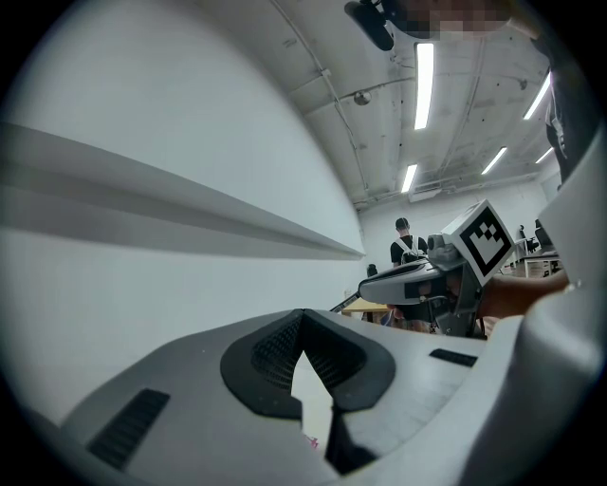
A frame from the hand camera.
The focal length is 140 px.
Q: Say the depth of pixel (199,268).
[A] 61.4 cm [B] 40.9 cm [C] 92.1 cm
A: B
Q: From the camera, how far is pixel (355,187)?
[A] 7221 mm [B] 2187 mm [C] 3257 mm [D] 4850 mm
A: C
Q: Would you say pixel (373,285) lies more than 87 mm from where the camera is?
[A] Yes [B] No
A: A
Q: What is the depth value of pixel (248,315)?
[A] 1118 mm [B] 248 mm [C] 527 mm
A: C
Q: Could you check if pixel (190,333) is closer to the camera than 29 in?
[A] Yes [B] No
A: A
